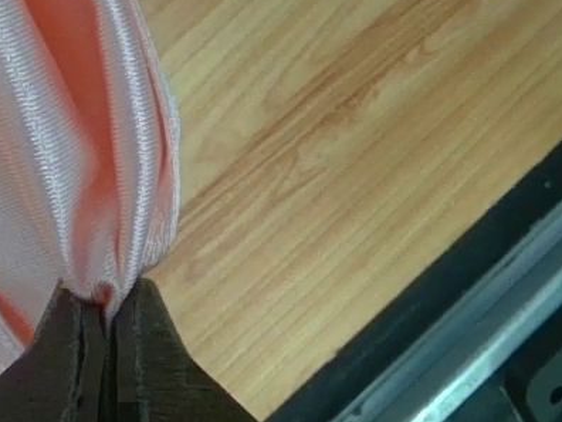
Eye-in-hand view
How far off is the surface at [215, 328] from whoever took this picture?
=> ~23.6 centimeters
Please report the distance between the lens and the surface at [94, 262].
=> ~13.5 centimeters
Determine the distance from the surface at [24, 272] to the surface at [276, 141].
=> ~7.4 centimeters
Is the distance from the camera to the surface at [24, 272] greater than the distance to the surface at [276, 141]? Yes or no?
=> no
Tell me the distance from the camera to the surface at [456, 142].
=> ~26.0 centimeters
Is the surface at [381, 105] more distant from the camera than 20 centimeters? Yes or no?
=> yes
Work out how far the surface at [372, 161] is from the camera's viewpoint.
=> ~24.6 centimeters
